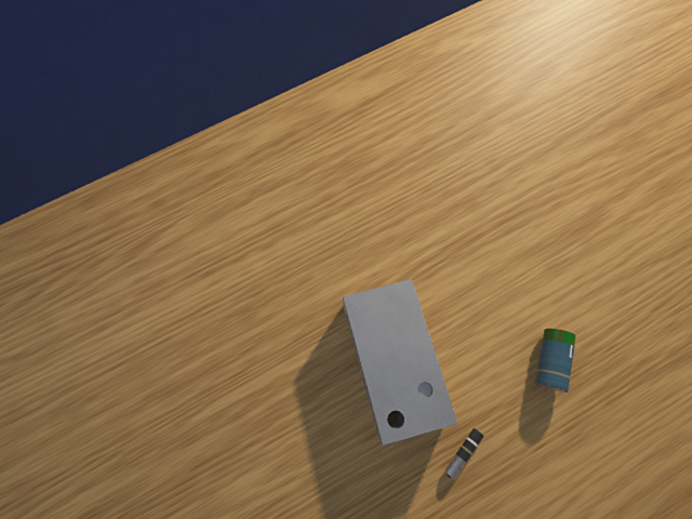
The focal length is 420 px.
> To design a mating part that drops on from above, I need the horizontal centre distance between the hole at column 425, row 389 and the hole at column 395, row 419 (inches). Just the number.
1.3
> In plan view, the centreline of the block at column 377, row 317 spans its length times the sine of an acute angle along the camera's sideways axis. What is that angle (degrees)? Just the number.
15
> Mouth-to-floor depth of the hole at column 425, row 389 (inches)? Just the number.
0.2
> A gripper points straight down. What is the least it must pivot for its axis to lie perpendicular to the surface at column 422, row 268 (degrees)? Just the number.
0
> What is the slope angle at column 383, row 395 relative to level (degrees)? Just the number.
0
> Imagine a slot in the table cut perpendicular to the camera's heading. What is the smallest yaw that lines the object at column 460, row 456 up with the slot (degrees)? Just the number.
51
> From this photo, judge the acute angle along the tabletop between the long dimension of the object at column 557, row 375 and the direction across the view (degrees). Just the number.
73
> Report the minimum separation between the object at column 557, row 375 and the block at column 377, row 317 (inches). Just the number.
3.3
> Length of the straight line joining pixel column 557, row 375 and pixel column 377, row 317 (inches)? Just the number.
6.3
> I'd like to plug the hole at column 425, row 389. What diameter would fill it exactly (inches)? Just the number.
0.5
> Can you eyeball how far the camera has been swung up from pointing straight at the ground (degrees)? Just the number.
17
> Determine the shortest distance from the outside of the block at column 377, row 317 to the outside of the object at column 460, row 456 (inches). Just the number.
0.8
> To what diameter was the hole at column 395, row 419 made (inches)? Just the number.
0.5
